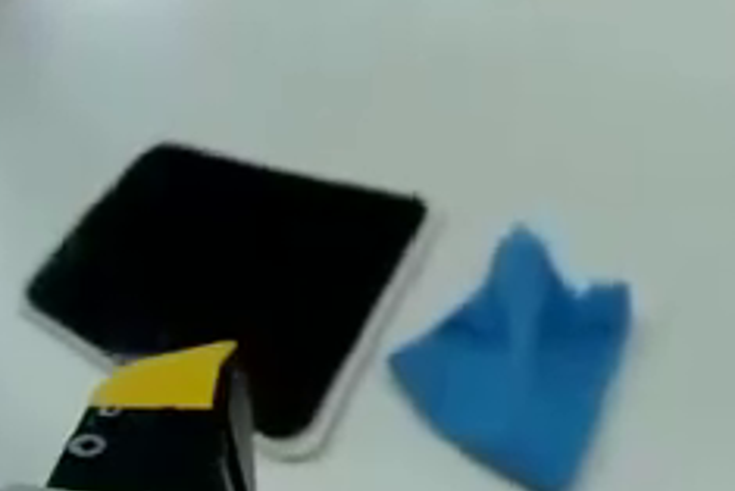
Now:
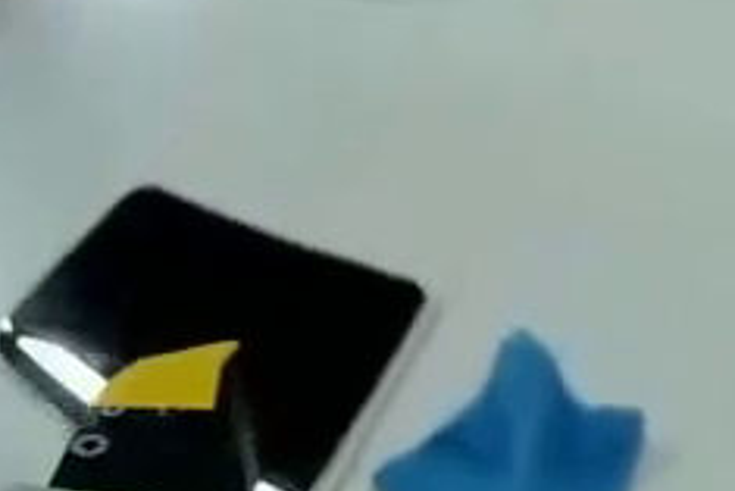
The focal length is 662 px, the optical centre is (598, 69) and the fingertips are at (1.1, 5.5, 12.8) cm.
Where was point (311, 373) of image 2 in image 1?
[323, 289]
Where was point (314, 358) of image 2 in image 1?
[325, 275]
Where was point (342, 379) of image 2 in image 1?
[352, 290]
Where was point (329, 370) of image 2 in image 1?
[340, 284]
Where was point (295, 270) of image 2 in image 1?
[304, 201]
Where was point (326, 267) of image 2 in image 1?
[334, 194]
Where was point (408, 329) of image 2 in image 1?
[411, 240]
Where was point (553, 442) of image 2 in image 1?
[548, 321]
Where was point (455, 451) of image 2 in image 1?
[460, 332]
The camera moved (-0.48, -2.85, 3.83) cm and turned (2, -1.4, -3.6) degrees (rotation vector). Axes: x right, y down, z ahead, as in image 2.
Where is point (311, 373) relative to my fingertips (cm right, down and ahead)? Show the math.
Match in image 1: (323, 289)
Lens distortion: too large to triangulate
Depth by eye ≈ 25.2 cm
Right of the camera ≈ -12.8 cm
Down from the camera ≈ 13.6 cm
Offset = (right, down, depth) − fingertips = (-12.8, 13.6, 25.2) − (1.1, 5.5, 12.8) = (-13.9, 8.1, 12.4) cm
Between the fingers? no
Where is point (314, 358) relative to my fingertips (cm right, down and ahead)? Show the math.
Match in image 1: (325, 275)
Lens distortion: too large to triangulate
Depth by eye ≈ 25.9 cm
Right of the camera ≈ -12.9 cm
Down from the camera ≈ 13.1 cm
Offset = (right, down, depth) − fingertips = (-12.9, 13.1, 25.9) − (1.1, 5.5, 12.8) = (-14.0, 7.6, 13.1) cm
Between the fingers? no
